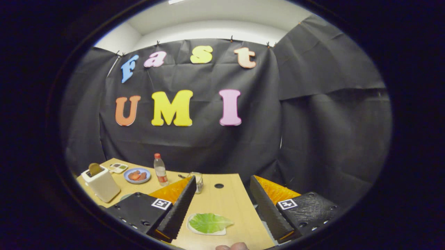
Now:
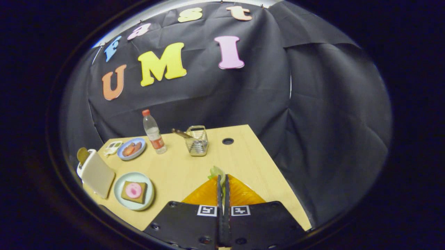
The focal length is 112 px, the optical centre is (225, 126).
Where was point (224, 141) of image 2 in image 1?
[215, 185]
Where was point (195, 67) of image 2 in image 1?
[199, 120]
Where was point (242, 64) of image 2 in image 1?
[239, 122]
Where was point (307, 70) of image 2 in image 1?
[296, 125]
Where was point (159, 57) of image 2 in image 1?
[170, 101]
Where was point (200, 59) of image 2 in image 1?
[205, 112]
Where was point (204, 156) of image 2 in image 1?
[199, 194]
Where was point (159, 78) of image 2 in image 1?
[168, 122]
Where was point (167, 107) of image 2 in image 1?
[172, 149]
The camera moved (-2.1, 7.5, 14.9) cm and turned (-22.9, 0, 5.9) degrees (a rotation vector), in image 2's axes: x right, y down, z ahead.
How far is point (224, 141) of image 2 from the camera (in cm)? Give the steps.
Match in image 1: (215, 185)
Lens distortion: too large to triangulate
Estimated depth ≈ 53.1 cm
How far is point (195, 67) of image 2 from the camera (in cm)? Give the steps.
Match in image 1: (199, 120)
Lens distortion: too large to triangulate
Estimated depth ≈ 60.7 cm
